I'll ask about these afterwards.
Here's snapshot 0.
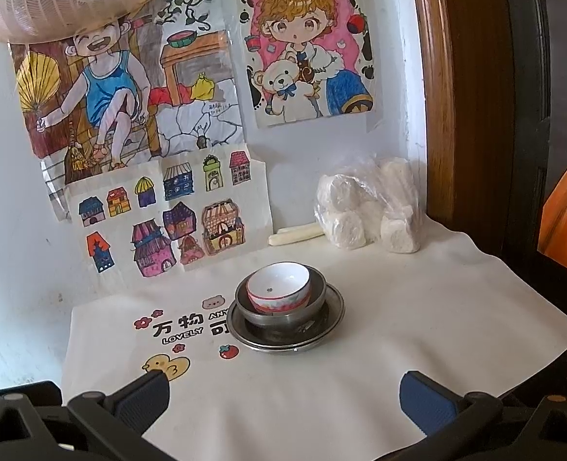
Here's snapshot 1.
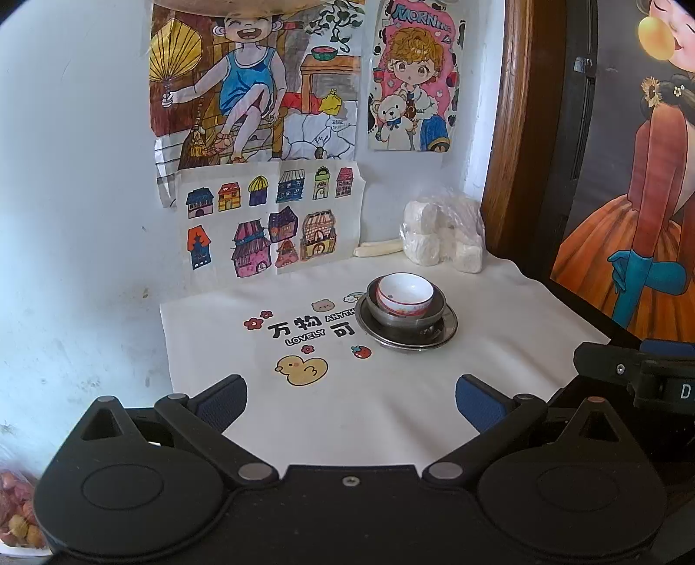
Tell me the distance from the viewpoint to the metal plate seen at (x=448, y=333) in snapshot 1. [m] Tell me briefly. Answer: 0.511 m or so.
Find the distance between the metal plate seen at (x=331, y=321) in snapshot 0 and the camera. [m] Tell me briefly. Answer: Roughly 0.468 m from the viewpoint.
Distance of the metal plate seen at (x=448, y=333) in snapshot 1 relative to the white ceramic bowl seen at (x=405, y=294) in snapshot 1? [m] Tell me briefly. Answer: My estimate is 0.095 m.
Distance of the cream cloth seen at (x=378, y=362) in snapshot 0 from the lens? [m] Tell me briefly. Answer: The camera is 0.415 m from the cream cloth seen at (x=378, y=362) in snapshot 0.
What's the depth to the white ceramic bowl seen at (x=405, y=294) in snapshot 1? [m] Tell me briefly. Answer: Close to 0.518 m.
